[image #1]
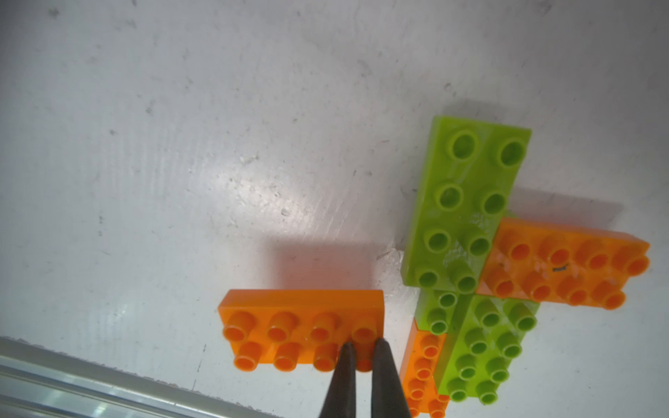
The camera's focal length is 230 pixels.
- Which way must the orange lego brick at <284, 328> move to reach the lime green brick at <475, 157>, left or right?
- right
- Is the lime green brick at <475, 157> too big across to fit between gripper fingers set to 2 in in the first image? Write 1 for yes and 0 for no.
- 0
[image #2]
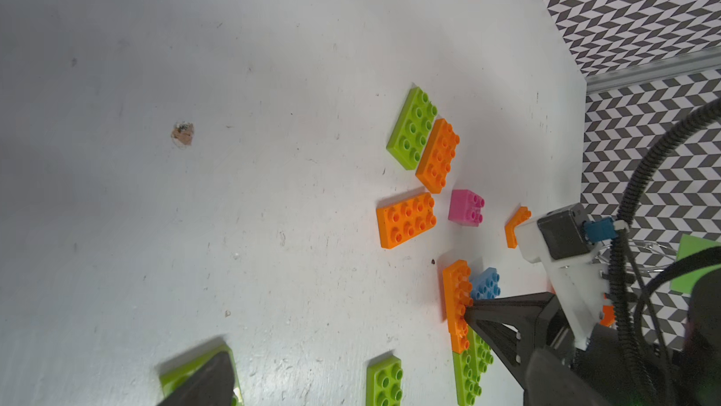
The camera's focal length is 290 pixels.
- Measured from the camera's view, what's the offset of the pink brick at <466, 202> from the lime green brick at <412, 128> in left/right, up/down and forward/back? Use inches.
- right: 2.4 in, down: 2.4 in, forward: 1.9 in
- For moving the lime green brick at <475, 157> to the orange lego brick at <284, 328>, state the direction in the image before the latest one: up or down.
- down
